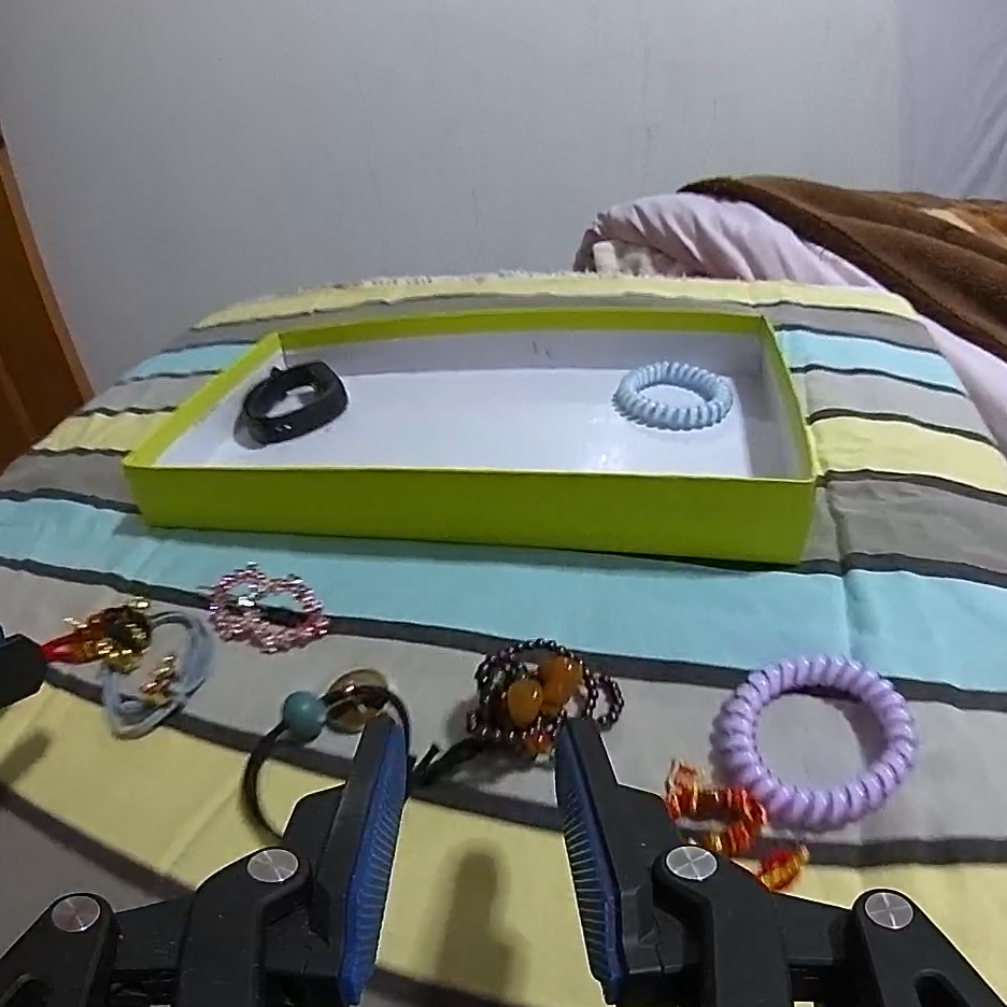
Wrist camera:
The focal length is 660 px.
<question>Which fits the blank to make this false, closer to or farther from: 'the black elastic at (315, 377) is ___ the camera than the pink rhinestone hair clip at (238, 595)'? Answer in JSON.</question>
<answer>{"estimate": "closer to"}</answer>
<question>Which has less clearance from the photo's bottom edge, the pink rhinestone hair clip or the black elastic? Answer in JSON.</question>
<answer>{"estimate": "the pink rhinestone hair clip"}</answer>
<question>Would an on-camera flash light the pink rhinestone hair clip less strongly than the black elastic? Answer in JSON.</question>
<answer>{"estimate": "no"}</answer>
